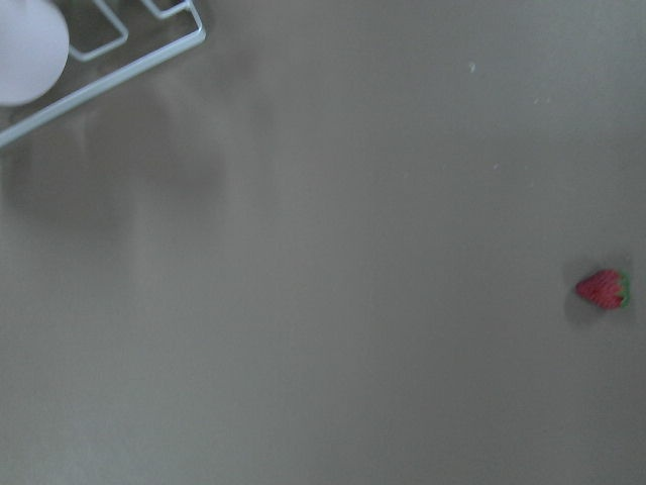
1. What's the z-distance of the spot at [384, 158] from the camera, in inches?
15.4
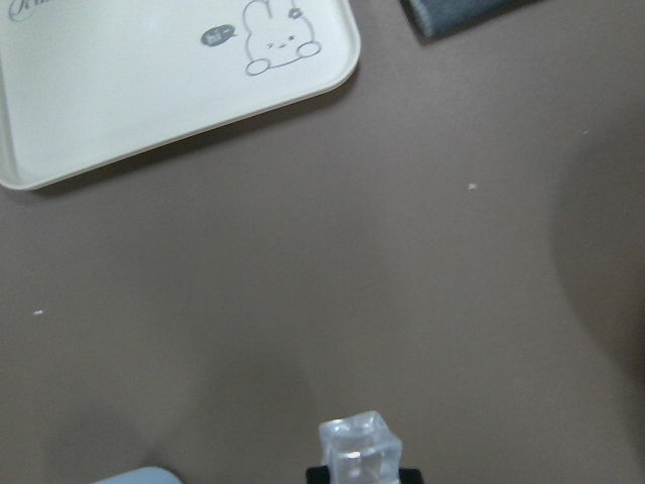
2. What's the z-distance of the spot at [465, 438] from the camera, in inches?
11.7
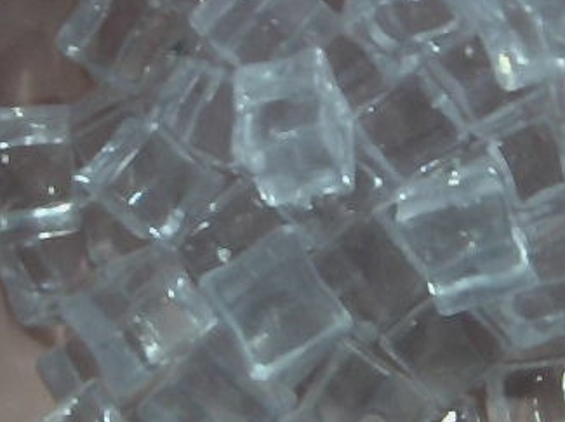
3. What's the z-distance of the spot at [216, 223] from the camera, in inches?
6.8
